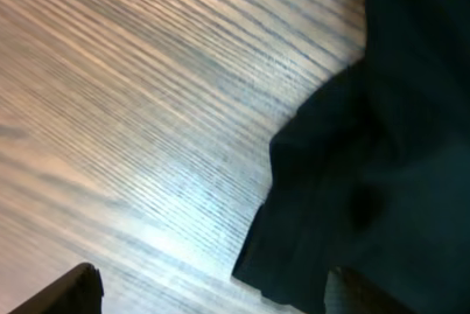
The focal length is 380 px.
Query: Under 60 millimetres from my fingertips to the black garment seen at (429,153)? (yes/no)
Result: no
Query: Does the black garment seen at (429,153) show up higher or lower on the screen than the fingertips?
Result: higher
